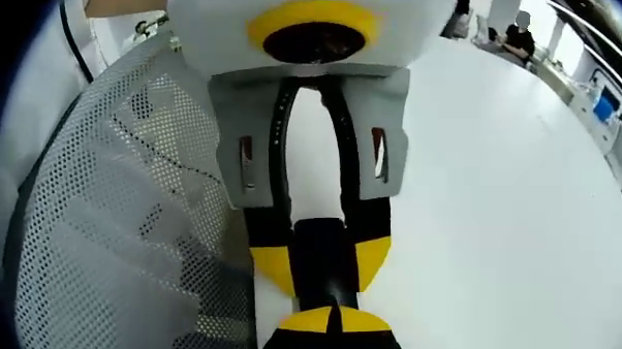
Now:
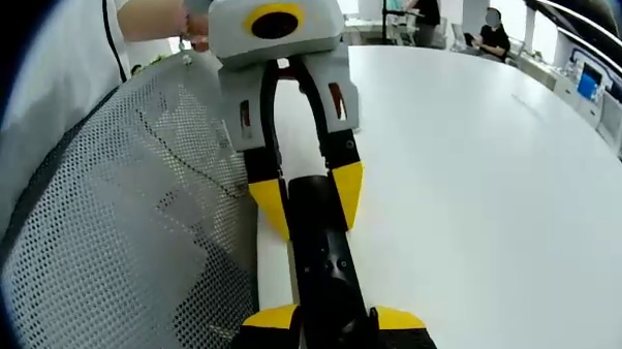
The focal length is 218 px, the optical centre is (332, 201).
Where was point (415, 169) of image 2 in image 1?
[439, 218]
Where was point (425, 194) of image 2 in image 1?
[444, 253]
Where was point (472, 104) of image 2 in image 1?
[503, 126]
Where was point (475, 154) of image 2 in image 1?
[501, 200]
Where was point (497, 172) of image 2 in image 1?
[518, 226]
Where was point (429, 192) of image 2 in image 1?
[449, 251]
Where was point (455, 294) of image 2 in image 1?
out of view
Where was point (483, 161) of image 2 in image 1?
[507, 210]
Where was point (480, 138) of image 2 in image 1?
[508, 177]
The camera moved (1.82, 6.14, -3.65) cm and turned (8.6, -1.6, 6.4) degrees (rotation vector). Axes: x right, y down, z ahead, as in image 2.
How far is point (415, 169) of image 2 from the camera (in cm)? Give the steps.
Same point in image 1: (439, 218)
Lens distortion: too large to triangulate
Depth by eye ≈ 20.6 cm
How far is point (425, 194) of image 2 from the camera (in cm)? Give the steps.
Same point in image 1: (444, 253)
Lens distortion: too large to triangulate
Depth by eye ≈ 18.5 cm
